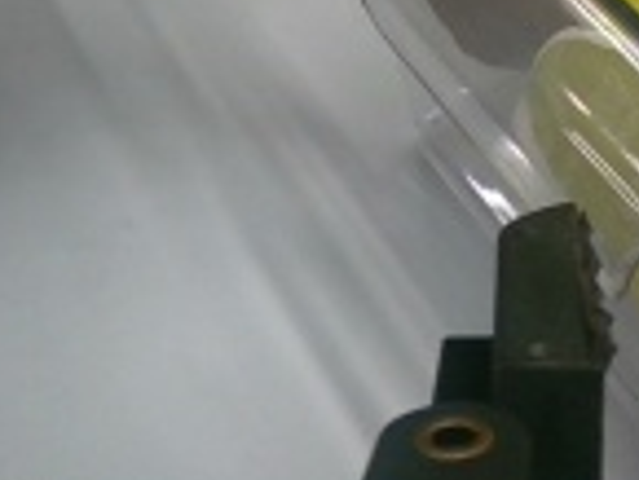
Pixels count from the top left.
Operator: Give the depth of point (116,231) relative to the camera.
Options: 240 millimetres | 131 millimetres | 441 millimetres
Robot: 240 millimetres
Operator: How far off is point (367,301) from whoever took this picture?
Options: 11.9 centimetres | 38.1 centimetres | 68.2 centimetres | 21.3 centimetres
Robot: 21.3 centimetres
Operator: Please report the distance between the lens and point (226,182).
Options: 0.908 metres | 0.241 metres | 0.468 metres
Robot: 0.241 metres
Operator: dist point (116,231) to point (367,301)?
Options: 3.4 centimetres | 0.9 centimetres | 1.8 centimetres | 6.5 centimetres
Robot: 6.5 centimetres
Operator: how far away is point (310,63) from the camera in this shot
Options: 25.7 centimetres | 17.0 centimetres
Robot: 25.7 centimetres
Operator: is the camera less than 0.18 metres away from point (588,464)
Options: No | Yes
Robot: Yes
